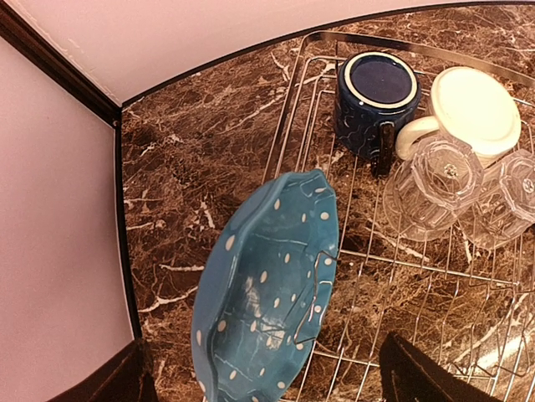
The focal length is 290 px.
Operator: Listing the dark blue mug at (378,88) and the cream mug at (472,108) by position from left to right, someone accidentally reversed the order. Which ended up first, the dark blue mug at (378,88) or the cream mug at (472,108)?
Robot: the cream mug
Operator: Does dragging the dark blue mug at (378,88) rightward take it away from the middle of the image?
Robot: yes
